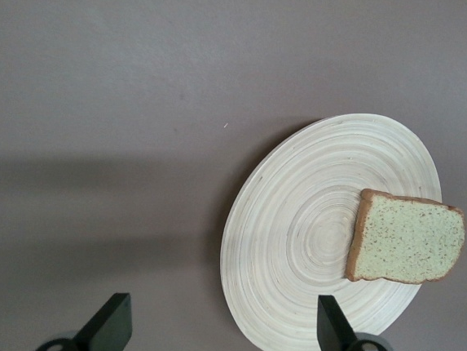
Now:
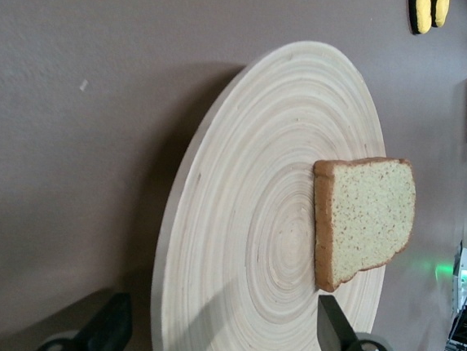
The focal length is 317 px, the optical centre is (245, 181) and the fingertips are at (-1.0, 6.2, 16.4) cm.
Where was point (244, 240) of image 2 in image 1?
[289, 220]
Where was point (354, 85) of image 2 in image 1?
[410, 142]
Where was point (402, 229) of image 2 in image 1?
[439, 264]
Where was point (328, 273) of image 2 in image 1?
[352, 267]
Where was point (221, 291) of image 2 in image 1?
[266, 239]
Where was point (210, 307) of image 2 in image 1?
[256, 243]
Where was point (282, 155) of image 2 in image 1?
[332, 178]
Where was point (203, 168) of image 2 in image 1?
[264, 174]
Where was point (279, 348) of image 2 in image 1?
[299, 296]
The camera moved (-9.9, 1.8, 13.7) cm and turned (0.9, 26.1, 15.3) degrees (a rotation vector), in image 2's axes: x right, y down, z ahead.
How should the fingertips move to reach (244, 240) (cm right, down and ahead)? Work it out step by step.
Match in image 1: (289, 220)
Lens distortion: small
Corrected for the turn = (289, 220) rotated by (-0.9, -26.1, -15.3) degrees = (153, 233)
Shift in x = 153 - 244 = -91 px
Pixels from centre = 153 - 245 = -92 px
Depth = (focal length · move right - pixels from centre · move ahead) / shift = (317 · (-9.9) - (-92) · 13.7) / (-91) = (-3138.3 - (-1260.4)) / (-91) = -1877.9 / (-91) = 20.6 cm
Right of the camera = (x - centre x) · depth / focal length = (244 - 245) · 20.6 / 317 = -0.1 cm
Down from the camera = (y - centre y) · depth / focal length = (240 - 181) · 20.6 / 317 = 3.8 cm
Offset = (right, down, depth) - fingertips = (-0.1, 3.8, 20.6) - (-1.0, 6.2, 16.4) = (0.9, -2.4, 4.2) cm
Between the fingers? no
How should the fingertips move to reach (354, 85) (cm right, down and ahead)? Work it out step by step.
Match in image 1: (410, 142)
Lens distortion: small
Corrected for the turn = (410, 142) rotated by (-0.9, -26.1, -15.3) degrees = (241, 131)
Shift in x = 241 - 354 = -113 px
Pixels from centre = 241 - 245 = -4 px
Depth = (focal length · move right - pixels from centre · move ahead) / shift = (317 · (-9.9) - (-4) · 13.7) / (-113) = (-3138.3 - (-54.8)) / (-113) = -3083.5 / (-113) = 27.3 cm
Right of the camera = (x - centre x) · depth / focal length = (354 - 245) · 27.3 / 317 = 9.4 cm
Down from the camera = (y - centre y) · depth / focal length = (85 - 181) · 27.3 / 317 = -8.3 cm
Offset = (right, down, depth) - fingertips = (9.4, -8.3, 27.3) - (-1.0, 6.2, 16.4) = (10.4, -14.5, 10.9) cm
Between the fingers? no
